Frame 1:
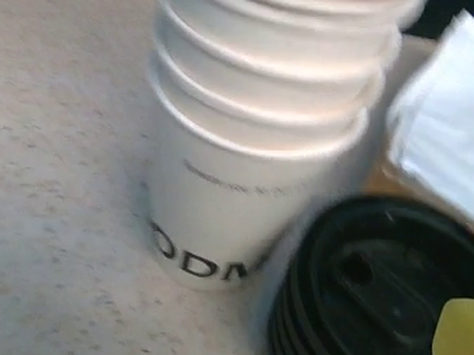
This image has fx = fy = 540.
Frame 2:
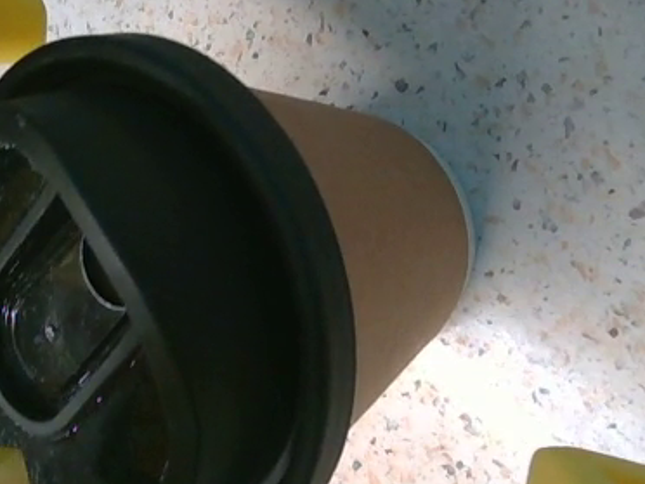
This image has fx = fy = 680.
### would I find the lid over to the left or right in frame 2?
Left.

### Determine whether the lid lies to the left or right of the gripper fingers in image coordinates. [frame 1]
Right.

